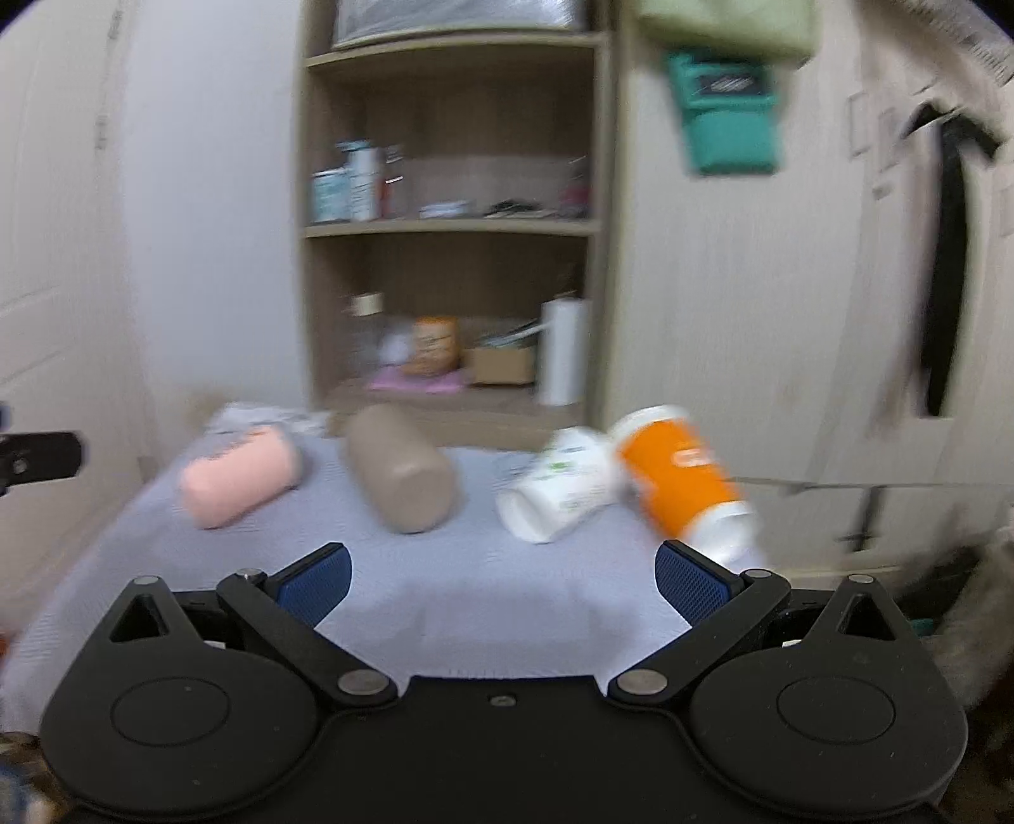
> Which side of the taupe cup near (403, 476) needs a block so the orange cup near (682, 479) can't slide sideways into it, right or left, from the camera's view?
Right
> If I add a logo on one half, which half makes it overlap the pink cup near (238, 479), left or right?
Left
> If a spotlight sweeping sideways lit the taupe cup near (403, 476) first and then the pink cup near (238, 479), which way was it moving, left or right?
Left
